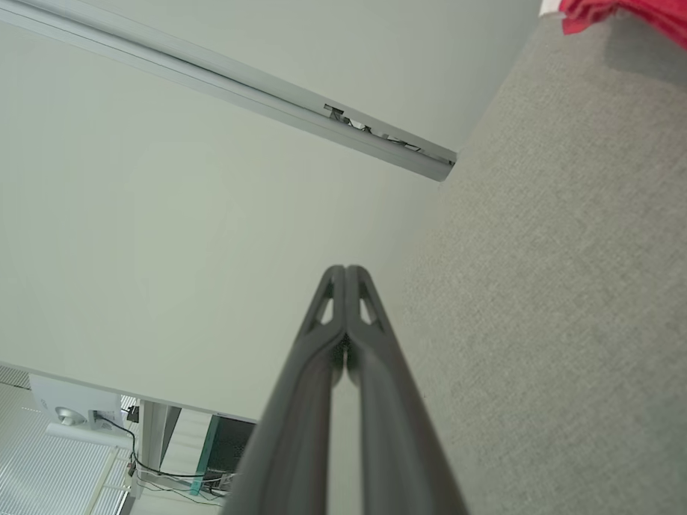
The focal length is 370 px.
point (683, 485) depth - 11.8 cm.
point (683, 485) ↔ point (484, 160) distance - 25.9 cm.
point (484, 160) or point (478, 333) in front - Point (478, 333).
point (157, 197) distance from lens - 73.0 cm.
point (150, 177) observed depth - 70.5 cm.
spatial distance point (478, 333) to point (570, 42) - 21.5 cm.
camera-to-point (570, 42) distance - 24.9 cm.
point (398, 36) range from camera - 56.1 cm.
